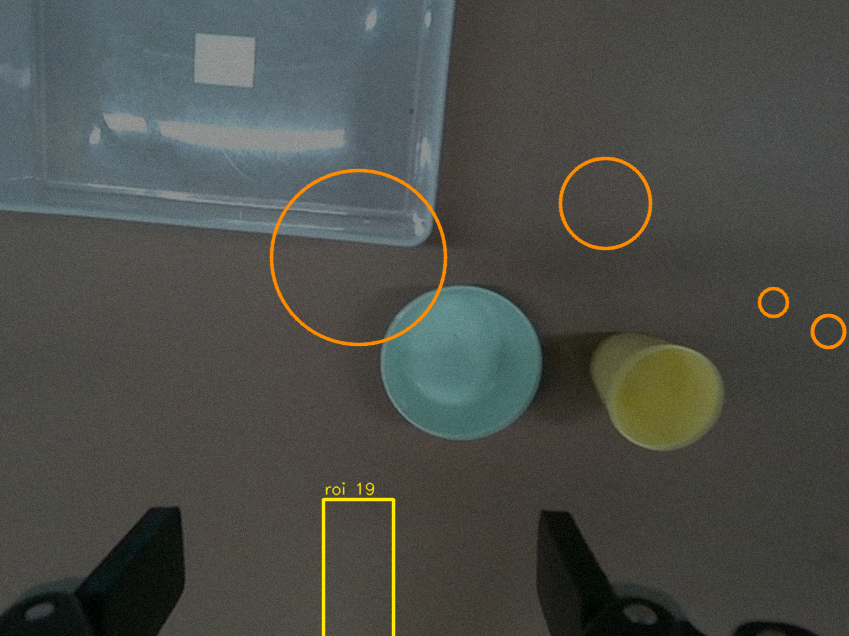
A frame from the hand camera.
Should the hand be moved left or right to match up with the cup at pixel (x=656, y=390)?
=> Hmm, right.
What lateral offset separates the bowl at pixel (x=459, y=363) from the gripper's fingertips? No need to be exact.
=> Looks like 59 millimeters right.
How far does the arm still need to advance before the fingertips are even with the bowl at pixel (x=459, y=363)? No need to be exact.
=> 351 millimeters ahead.
